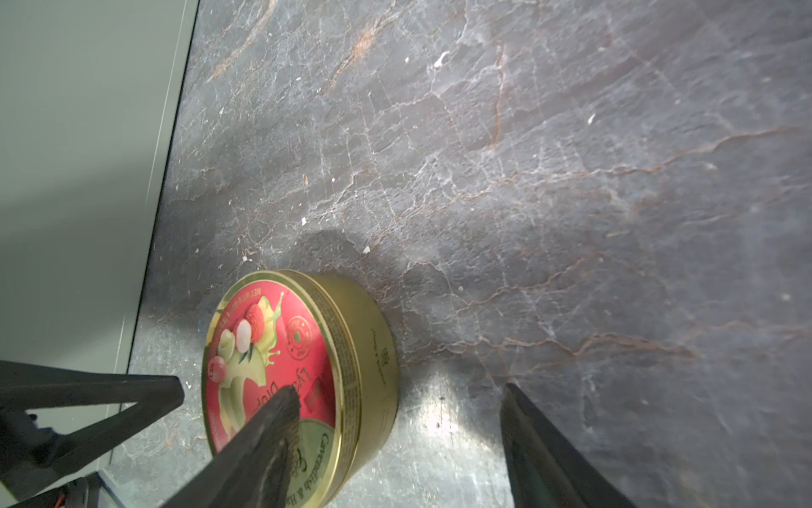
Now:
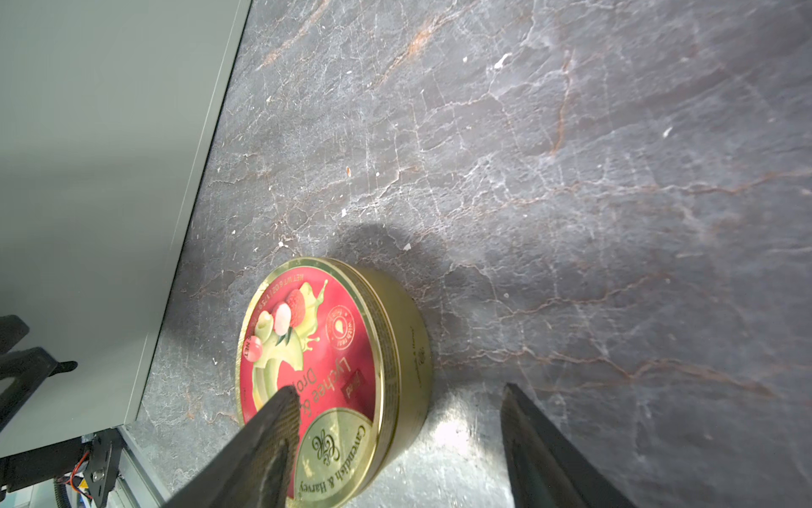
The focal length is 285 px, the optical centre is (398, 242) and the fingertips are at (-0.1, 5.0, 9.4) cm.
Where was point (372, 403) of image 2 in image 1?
[333, 410]
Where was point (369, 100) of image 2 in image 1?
[320, 105]
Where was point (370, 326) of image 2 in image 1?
[326, 333]
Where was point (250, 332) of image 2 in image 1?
[213, 352]
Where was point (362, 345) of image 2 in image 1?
[320, 353]
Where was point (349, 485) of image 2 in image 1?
[317, 494]
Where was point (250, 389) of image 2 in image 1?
[217, 410]
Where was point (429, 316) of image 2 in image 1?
[392, 316]
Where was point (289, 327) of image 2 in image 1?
[250, 343]
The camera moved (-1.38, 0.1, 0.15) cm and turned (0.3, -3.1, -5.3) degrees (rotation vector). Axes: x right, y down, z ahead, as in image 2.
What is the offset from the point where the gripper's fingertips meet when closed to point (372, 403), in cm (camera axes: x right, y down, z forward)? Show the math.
In image 1: (333, 410)
Lens distortion: small
With the camera's turn undone = (333, 410) rotated by (-0.3, 3.1, 5.3) degrees = (334, 404)
Parallax in x = 334 − 372 = -38 px
Pixels from centre = 334 − 398 = -64 px
Depth = (focal length × move right − pixels from centre × move ahead) ÷ parallax = (285 × (-1.38) − (-64) × 0.15) ÷ (-38) = (-393.3 − (-9.6)) ÷ (-38) = -383.7 ÷ (-38) = 10.1 cm
Right of the camera ≈ -0.9 cm
Down from the camera ≈ 5.4 cm
From the fingertips = (right, down, depth) − fingertips = (-0.9, 5.4, 10.1) − (-0.1, 5.0, 9.4) = (-0.8, 0.4, 0.7) cm
If I closed now, would that point be between the fingertips? yes
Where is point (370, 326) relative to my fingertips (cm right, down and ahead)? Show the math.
In image 1: (326, 333)
Lens distortion: small
With the camera's turn undone = (326, 333) rotated by (-0.3, 3.1, 5.3) degrees = (334, 327)
Parallax in x = 334 − 370 = -36 px
Pixels from centre = 334 − 398 = -64 px
Depth = (focal length × move right − pixels from centre × move ahead) ÷ parallax = (285 × (-1.38) − (-64) × 0.15) ÷ (-36) = (-393.3 − (-9.6)) ÷ (-36) = -383.7 ÷ (-36) = 10.7 cm
Right of the camera ≈ -1.0 cm
Down from the camera ≈ 2.9 cm
From the fingertips = (right, down, depth) − fingertips = (-1.0, 2.9, 10.7) − (-0.1, 5.0, 9.4) = (-0.9, -2.1, 1.3) cm
If I closed now, would that point be between the fingertips? no
